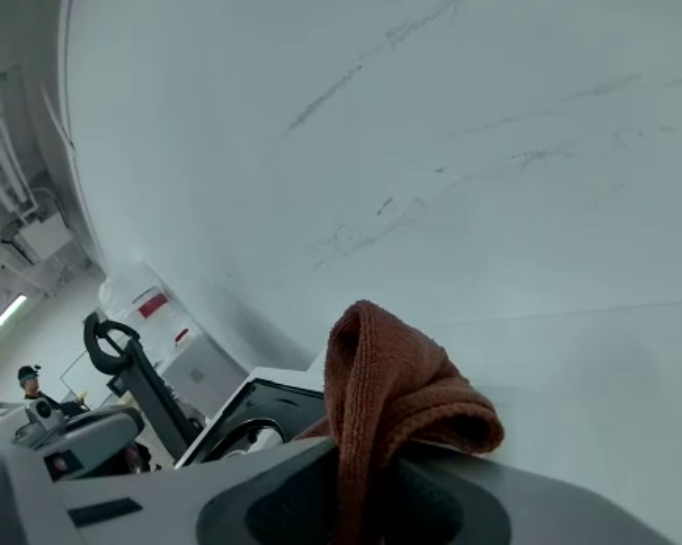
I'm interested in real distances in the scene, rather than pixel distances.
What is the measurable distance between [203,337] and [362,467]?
1231 mm

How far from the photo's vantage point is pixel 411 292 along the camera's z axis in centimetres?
30.1

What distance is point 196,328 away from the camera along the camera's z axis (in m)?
1.085

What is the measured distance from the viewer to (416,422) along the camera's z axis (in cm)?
6.8

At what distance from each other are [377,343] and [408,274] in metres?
0.215

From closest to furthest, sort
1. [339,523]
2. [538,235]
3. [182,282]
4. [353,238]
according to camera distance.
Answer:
[339,523] < [538,235] < [353,238] < [182,282]

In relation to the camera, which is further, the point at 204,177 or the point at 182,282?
the point at 182,282

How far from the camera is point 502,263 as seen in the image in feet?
0.708

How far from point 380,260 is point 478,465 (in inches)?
10.30

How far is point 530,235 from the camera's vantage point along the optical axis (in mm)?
187

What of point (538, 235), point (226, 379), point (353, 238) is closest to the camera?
point (538, 235)

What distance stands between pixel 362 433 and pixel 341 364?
3.2 cm

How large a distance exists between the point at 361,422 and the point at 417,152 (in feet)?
0.744

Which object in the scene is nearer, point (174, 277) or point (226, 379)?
point (174, 277)

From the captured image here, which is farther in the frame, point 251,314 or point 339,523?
point 251,314

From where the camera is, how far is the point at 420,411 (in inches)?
2.80

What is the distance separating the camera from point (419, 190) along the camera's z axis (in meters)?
0.230

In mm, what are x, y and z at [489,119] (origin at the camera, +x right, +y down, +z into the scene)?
(116, -131, 163)

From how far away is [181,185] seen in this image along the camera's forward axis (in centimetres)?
46.5

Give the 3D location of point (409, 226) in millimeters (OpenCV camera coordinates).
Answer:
(75, -52, 256)

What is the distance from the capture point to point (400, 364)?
85 millimetres

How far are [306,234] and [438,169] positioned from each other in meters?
0.201

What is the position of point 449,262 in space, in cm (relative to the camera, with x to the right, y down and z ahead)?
(11.9, -1.4, 25.0)
